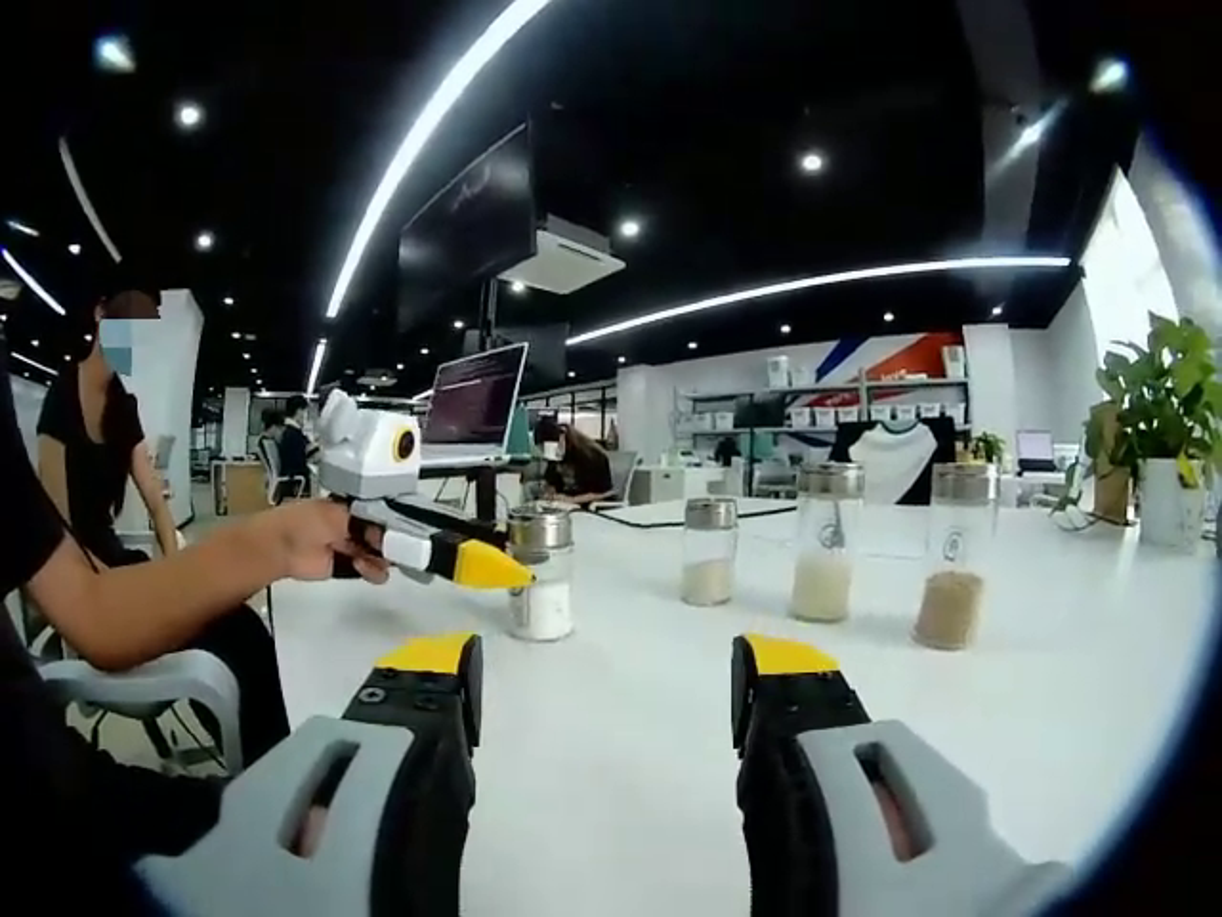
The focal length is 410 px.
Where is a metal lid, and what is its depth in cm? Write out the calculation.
Position in the image: (707, 511)
Opposite edges: (686, 512), (736, 512)
Apparent size = 736 - 686 = 50 px
Real size ≈ 4.1 cm
Distance = focal length × real size / apparent size = 410 × 4.1 / 50 = 33.6 cm
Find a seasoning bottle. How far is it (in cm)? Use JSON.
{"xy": [829, 486], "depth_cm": 25.6}
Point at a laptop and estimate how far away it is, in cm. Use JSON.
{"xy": [464, 434], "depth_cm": 84.3}
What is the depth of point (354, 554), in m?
0.261
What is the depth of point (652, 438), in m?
5.820
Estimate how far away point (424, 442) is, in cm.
94.6
